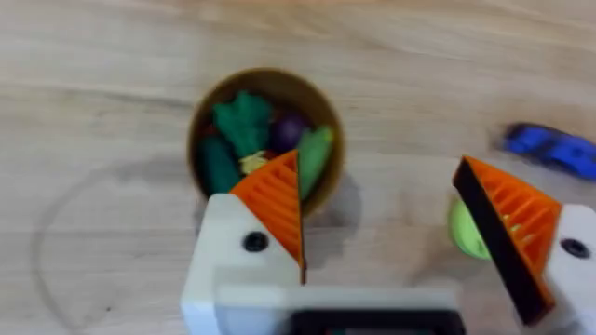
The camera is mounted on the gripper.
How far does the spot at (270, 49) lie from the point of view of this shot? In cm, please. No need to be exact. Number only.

42

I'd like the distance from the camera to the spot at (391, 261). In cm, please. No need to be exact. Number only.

42

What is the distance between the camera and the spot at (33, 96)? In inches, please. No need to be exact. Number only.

14

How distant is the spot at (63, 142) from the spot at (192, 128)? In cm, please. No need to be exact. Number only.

15

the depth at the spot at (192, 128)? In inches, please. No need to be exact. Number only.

12

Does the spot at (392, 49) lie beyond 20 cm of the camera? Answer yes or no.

Yes

